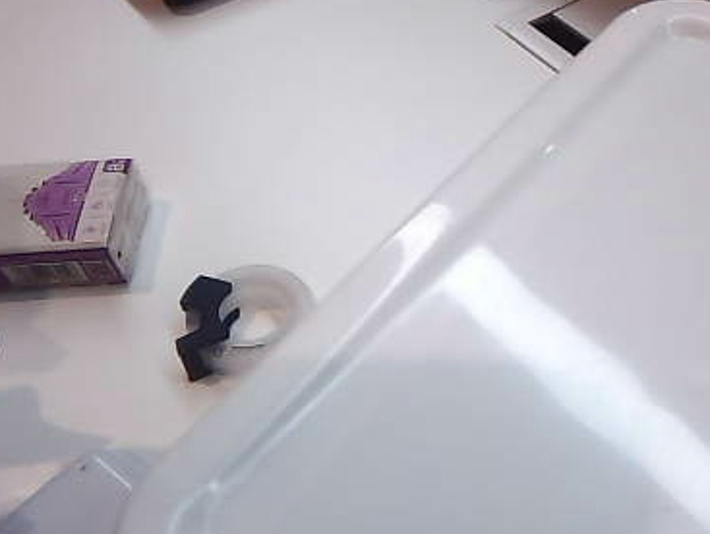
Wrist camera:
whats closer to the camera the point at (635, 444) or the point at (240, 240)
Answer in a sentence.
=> For the point at (635, 444) versus the point at (240, 240), closer to the camera is the point at (635, 444).
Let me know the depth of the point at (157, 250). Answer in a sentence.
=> Measured from the camera, the point at (157, 250) is 39.1 cm away.
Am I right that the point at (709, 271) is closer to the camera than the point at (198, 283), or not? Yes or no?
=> yes
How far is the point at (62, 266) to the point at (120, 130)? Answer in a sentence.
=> The segment joining the point at (62, 266) and the point at (120, 130) has a length of 10.7 cm.
